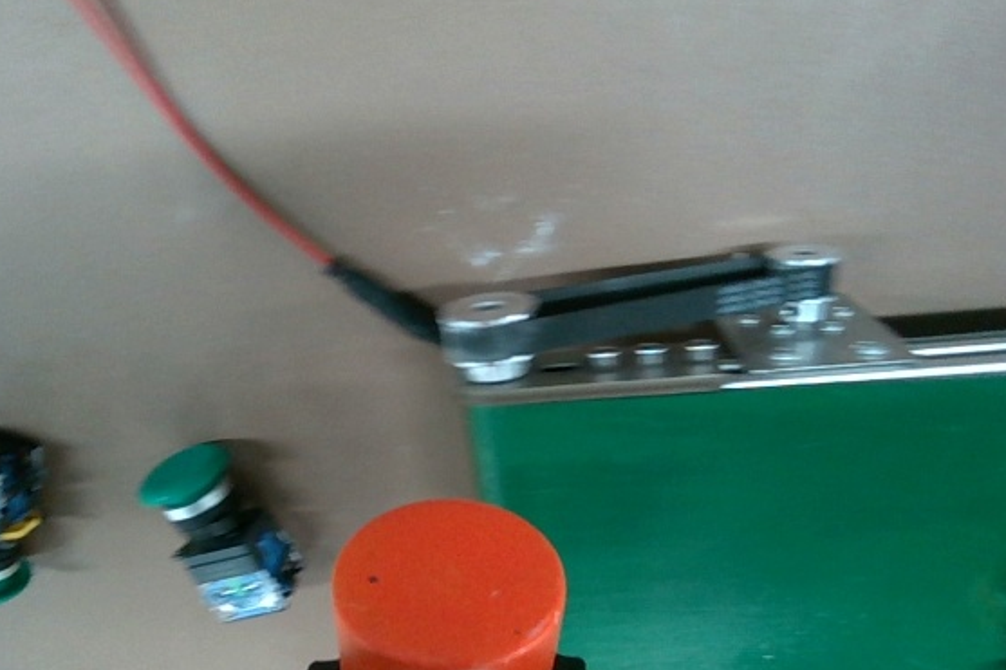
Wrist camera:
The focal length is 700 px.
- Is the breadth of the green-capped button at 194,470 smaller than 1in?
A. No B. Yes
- A
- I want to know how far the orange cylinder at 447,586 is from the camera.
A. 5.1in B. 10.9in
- A
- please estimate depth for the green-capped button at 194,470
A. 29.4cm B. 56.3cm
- A
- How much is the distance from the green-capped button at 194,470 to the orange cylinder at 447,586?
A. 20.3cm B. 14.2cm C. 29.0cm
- A
